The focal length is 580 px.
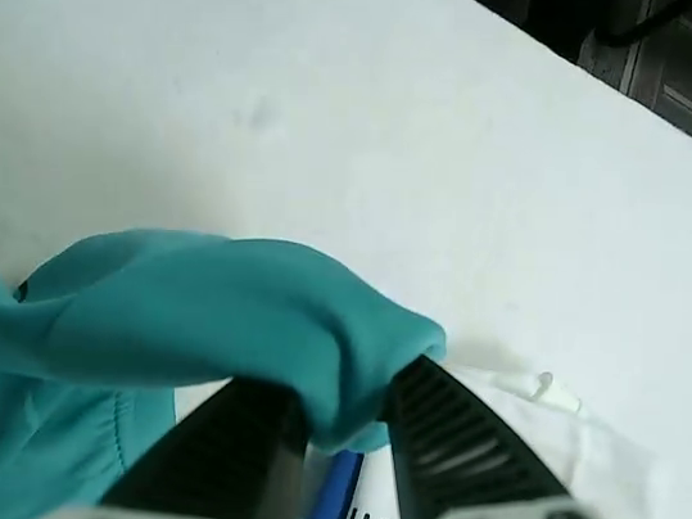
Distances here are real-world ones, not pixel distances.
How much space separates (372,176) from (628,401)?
19.6 centimetres

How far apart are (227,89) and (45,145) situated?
0.290ft

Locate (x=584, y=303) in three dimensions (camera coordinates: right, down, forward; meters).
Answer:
(0.140, 0.026, 0.332)

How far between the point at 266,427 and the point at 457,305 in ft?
0.713

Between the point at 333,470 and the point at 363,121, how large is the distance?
0.182 m

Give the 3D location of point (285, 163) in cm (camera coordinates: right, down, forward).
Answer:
(-3.1, -4.9, 30.2)

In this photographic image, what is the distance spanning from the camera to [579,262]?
1.106ft

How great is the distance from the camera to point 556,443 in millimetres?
259

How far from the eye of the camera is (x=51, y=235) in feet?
0.865

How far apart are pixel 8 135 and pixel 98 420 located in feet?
0.447

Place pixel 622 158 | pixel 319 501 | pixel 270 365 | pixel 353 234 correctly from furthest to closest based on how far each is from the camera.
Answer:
pixel 622 158 > pixel 353 234 > pixel 319 501 > pixel 270 365

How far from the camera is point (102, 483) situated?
0.224 meters

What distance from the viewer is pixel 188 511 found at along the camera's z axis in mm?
85

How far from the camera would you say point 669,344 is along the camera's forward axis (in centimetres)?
34.2

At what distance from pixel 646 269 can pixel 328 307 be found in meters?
0.295

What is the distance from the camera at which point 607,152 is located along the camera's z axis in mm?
363

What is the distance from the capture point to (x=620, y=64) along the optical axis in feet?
4.387

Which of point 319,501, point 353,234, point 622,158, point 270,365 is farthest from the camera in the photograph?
point 622,158

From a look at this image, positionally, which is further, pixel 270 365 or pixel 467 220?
pixel 467 220

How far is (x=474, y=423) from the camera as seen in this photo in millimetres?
102

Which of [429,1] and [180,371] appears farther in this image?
[429,1]

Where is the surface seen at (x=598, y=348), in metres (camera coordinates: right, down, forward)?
(0.147, 0.052, 0.327)
